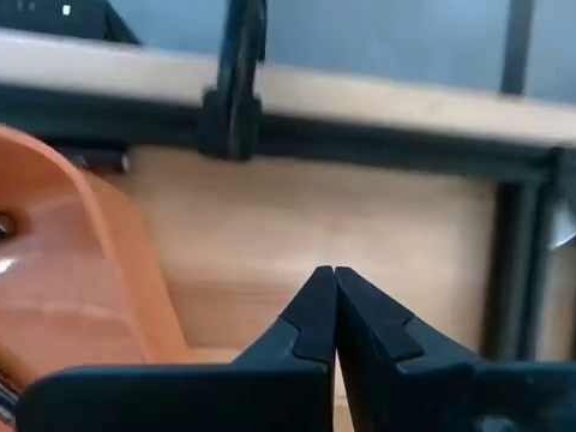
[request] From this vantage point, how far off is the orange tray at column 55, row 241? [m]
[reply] 0.185 m
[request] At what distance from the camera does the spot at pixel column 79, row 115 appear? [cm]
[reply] 17.0 cm
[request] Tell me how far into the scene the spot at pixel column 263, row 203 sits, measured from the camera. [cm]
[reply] 19.3 cm
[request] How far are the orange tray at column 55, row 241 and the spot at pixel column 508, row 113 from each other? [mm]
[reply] 229 mm
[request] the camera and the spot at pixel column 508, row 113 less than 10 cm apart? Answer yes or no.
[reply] no
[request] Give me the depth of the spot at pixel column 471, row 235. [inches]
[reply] 7.9 in
